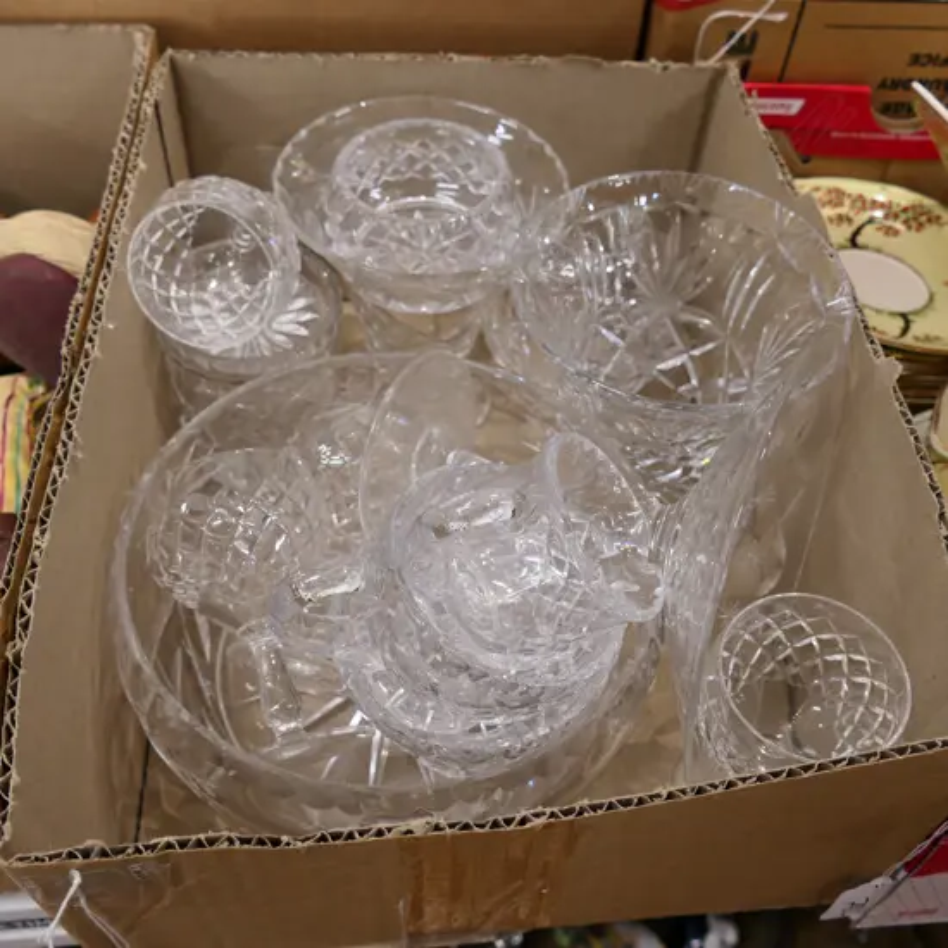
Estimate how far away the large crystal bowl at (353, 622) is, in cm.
52.1
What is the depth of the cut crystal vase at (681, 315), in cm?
58.1
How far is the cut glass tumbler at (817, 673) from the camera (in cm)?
49.0
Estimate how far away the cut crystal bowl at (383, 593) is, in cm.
52.1
